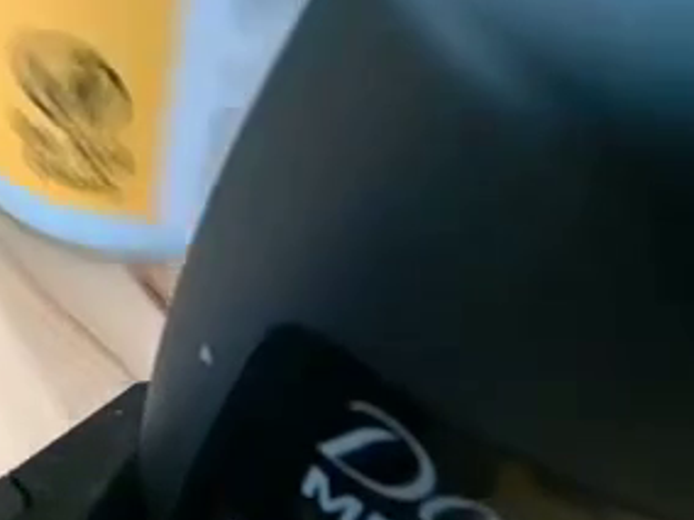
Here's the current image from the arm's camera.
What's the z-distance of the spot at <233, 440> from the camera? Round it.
About 6 centimetres
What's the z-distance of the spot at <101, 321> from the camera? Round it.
About 20 centimetres
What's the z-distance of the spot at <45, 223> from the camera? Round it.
About 20 centimetres
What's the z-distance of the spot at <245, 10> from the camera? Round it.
About 15 centimetres
